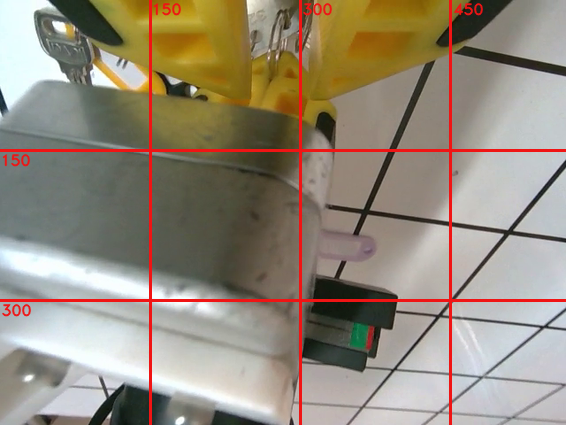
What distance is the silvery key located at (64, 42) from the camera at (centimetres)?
15.2 cm
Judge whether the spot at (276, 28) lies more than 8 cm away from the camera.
yes
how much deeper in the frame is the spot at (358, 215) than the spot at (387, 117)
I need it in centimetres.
4.3 cm
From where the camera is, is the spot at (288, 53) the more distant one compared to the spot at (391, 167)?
no
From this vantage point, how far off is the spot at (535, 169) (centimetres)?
19.8 cm
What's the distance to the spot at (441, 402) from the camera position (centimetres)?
41.4 cm
